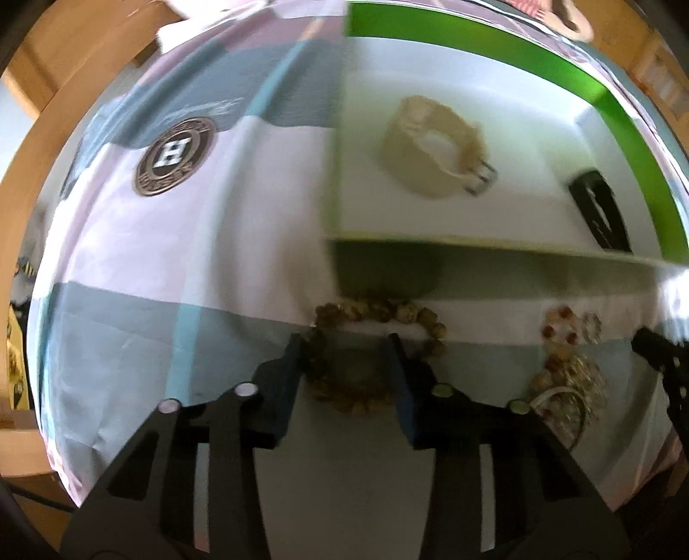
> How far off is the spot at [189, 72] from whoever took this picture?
Approximately 18.4 centimeters.
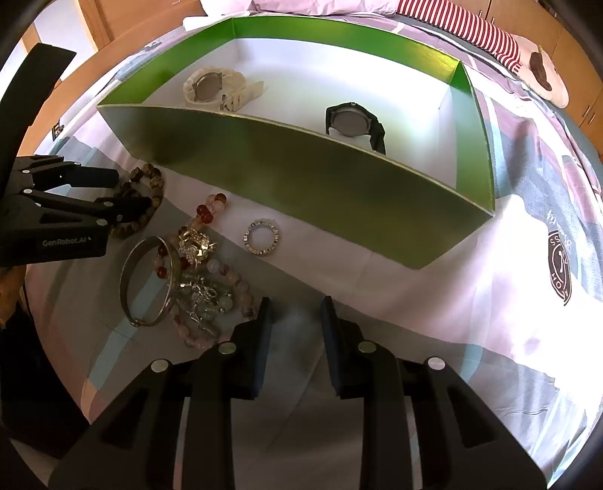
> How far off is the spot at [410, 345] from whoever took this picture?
Approximately 11.4 centimeters.
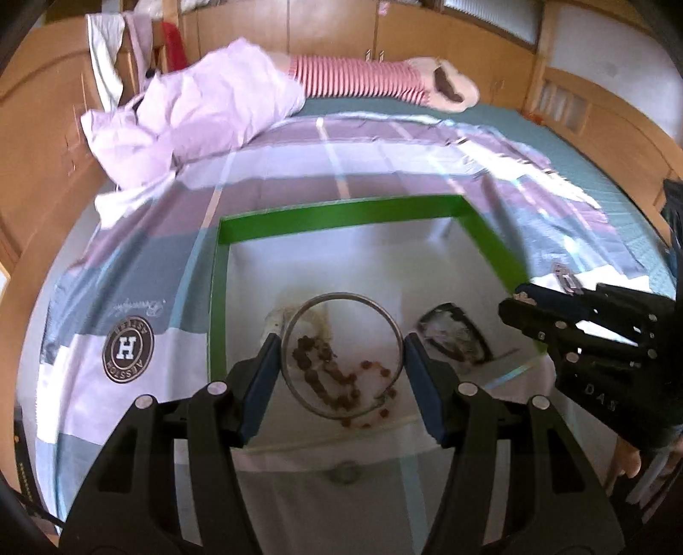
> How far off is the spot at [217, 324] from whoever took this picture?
Approximately 17.7 centimeters.
